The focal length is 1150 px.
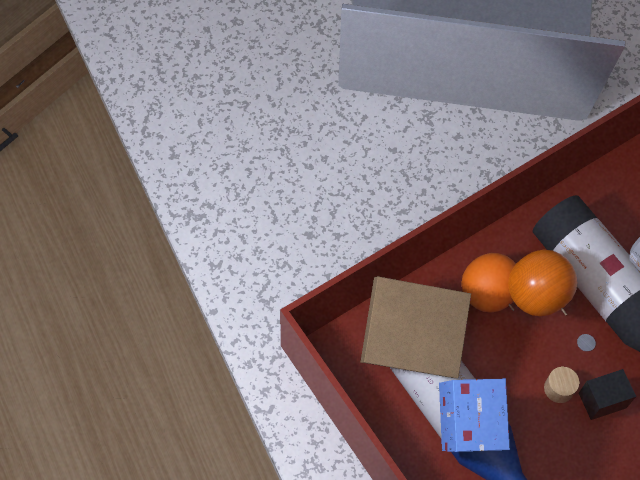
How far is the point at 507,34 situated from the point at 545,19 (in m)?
0.29

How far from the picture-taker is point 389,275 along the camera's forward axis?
1.47 metres

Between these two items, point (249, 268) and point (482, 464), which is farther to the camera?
point (249, 268)

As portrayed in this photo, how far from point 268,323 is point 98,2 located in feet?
1.87

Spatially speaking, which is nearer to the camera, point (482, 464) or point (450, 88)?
point (482, 464)

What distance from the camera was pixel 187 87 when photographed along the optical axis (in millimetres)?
1637

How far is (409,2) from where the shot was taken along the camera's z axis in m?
1.70

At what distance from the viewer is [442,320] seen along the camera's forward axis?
1.35 meters

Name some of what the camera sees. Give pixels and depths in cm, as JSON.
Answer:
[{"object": "coin", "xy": [586, 342], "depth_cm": 147.4}, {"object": "block", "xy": [607, 394], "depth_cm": 139.8}]

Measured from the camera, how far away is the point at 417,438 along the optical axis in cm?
141.6

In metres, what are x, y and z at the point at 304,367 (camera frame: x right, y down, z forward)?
(-0.019, 0.155, 1.407)

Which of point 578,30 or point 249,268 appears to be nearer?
point 249,268

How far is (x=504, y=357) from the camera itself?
1.47 metres

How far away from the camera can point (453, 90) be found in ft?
5.23

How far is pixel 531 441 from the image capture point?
141.7 centimetres

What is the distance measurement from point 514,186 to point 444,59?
19.2cm

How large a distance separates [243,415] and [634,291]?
0.98 meters

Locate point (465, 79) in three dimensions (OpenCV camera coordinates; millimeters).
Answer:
(196, -217, 1558)
